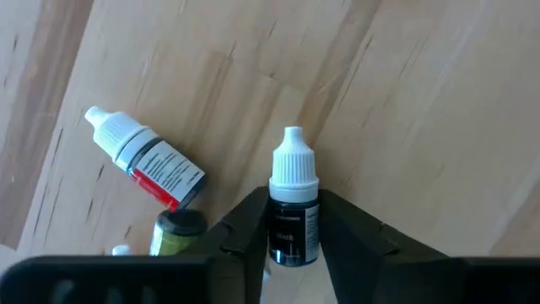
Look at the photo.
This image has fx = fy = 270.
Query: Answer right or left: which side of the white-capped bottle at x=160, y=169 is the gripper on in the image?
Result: right
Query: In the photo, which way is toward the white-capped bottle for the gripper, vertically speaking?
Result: up
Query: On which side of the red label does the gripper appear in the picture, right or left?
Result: right
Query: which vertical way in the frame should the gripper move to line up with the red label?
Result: up
